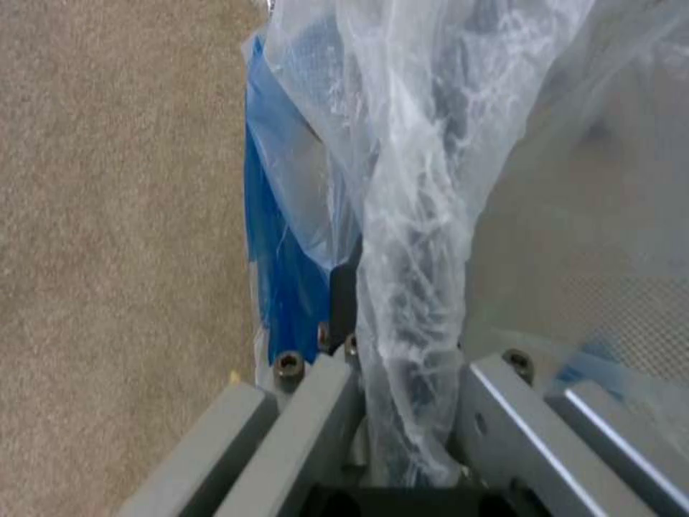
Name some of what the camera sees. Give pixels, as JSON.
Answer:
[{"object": "plastic bag", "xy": [424, 216]}]

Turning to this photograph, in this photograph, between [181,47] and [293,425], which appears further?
[181,47]

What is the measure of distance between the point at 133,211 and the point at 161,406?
15.4cm

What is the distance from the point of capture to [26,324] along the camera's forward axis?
330mm

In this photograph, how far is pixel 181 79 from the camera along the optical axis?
0.37 metres

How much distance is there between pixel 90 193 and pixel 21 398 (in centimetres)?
15.9

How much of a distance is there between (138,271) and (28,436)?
151 mm

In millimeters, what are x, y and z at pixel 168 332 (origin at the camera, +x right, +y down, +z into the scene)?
(-182, 56, 366)

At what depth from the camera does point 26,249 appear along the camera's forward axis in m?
0.33

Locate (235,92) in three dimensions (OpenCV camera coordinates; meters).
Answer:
(-0.117, -0.141, 0.385)

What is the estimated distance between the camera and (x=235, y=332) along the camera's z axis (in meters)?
0.39

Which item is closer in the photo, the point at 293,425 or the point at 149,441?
the point at 293,425

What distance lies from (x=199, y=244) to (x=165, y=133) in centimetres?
9.3

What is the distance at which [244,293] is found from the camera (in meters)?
0.39

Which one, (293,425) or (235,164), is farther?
(235,164)

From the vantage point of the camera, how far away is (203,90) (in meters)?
0.38

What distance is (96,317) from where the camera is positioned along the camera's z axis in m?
0.35

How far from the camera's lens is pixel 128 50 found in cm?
35.5
